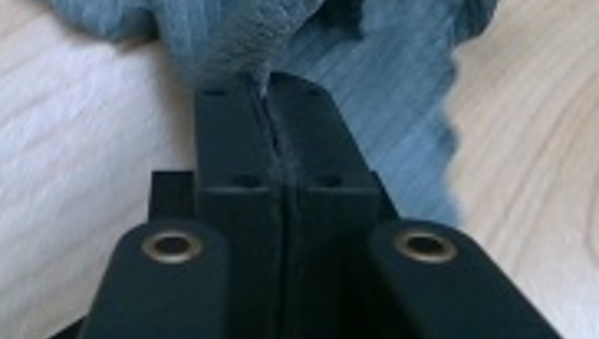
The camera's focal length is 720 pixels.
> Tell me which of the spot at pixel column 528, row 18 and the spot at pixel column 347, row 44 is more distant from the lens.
the spot at pixel column 528, row 18
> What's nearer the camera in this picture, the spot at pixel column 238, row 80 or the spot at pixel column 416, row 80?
the spot at pixel column 238, row 80
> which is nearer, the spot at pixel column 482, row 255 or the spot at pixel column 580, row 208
the spot at pixel column 482, row 255
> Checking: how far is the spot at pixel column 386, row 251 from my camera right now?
7.4 centimeters
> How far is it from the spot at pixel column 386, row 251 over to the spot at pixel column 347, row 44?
6.1 centimeters
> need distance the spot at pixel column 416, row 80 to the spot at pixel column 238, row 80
3.5 centimeters
